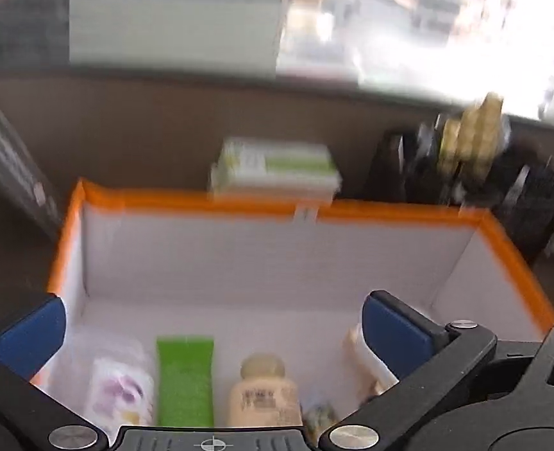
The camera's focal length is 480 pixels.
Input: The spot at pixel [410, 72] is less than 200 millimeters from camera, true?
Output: No
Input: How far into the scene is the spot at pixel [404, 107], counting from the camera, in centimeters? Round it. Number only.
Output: 42
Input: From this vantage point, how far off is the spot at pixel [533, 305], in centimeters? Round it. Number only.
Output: 28
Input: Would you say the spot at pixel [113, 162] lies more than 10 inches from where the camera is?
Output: Yes
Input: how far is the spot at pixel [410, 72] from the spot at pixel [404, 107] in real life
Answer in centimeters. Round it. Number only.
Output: 3
